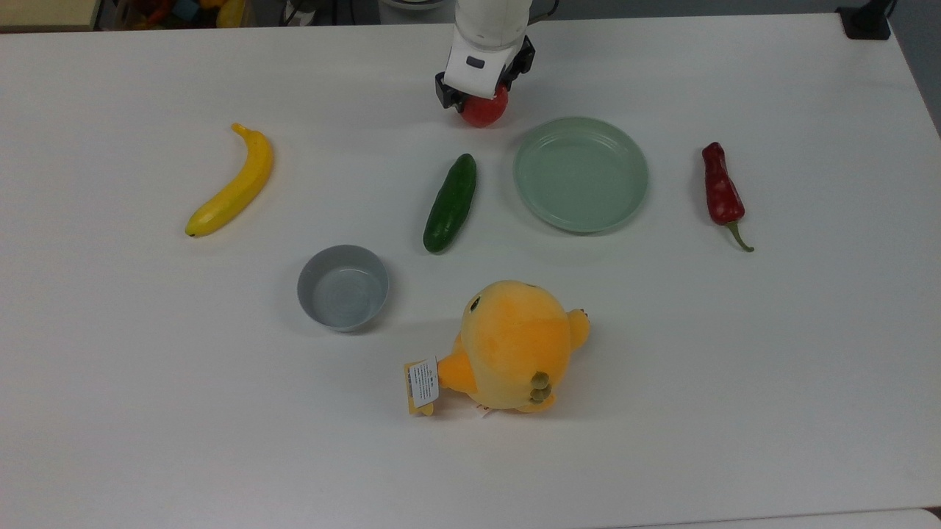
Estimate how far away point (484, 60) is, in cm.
78.0
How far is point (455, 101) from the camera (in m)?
0.941
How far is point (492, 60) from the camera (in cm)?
77.7
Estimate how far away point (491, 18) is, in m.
0.710
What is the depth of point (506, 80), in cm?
97.0
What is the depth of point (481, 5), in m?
0.693
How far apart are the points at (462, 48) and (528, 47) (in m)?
0.155
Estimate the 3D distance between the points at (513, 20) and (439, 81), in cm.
19.2
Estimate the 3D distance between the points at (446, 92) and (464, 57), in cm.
11.8
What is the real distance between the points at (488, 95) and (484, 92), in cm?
0.7
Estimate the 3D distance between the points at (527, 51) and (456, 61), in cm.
16.1
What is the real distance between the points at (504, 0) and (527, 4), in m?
0.038
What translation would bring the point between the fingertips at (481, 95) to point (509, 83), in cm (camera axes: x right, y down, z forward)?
4.1, -1.2, -2.5
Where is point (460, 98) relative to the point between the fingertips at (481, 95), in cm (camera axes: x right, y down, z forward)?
-3.1, 1.8, -5.8
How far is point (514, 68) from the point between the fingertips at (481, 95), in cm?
7.0
